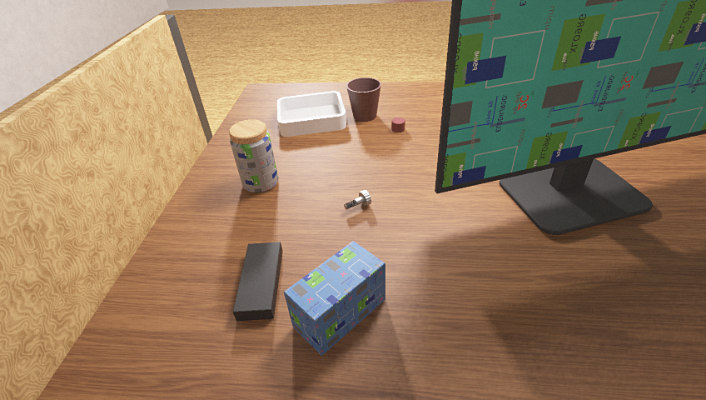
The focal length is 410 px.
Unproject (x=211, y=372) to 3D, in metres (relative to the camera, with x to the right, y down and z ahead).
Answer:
(-0.185, 0.225, 0.537)

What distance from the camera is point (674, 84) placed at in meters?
0.658

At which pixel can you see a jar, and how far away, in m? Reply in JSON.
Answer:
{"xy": [254, 155], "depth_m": 0.762}

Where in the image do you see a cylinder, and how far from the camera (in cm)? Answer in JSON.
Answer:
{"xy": [398, 124], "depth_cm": 95.4}

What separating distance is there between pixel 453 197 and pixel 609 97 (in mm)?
294

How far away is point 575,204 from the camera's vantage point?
730mm

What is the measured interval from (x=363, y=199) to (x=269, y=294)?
255 mm

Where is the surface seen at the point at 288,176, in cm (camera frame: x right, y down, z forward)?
(-13.5, -5.0, 86.1)

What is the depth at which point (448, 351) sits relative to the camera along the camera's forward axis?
54.2 cm

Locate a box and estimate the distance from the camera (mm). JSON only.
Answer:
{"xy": [336, 296], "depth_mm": 520}

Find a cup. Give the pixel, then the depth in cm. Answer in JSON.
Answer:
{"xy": [364, 100], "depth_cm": 97.1}

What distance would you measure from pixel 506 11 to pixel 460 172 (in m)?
0.239

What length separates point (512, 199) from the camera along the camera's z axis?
2.498 feet

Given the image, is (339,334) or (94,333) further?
(94,333)

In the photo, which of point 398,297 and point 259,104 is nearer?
point 398,297

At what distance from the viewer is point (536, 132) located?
2.104 feet

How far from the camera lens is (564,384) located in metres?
0.500

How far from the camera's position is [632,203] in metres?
0.724

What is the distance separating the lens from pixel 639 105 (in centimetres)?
66.5

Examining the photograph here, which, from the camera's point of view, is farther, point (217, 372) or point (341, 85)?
point (341, 85)

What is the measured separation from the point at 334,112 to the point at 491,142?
20.47 inches
